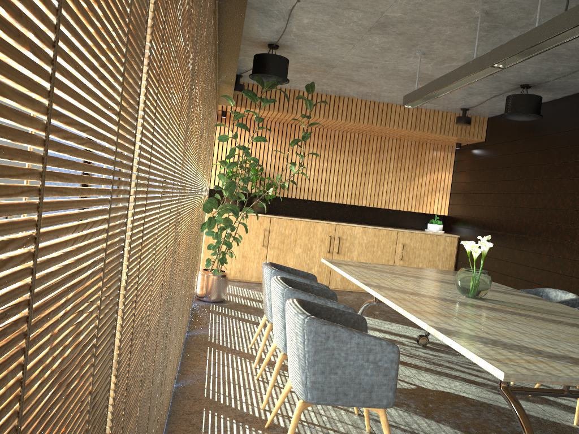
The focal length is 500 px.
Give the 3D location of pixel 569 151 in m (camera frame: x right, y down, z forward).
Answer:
(3.86, -0.90, 6.93)

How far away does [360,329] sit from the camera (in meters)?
3.51

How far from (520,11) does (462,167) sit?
18.6 feet

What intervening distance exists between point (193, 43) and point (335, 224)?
7325 millimetres

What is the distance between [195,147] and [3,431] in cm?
302

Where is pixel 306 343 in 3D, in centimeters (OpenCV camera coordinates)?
(10, 72, 288)

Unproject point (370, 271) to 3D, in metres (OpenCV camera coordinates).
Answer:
(0.85, 0.58, 5.30)

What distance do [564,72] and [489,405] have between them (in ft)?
13.5

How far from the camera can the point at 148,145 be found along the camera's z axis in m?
1.21

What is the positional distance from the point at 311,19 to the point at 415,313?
340cm

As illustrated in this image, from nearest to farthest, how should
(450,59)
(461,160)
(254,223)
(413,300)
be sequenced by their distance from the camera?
(413,300)
(450,59)
(254,223)
(461,160)

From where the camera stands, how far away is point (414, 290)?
433 centimetres

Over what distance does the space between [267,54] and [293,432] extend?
454cm

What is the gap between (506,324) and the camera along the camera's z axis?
3.28 m

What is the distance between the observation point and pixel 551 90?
272 inches

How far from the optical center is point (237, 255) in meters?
9.17

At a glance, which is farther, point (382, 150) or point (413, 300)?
point (382, 150)

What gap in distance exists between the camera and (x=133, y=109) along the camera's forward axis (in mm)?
965

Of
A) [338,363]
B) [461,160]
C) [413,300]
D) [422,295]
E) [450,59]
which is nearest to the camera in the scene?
[338,363]

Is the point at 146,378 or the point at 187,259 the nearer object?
the point at 146,378

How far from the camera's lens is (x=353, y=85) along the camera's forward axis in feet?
25.8

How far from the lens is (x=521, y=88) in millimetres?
6984
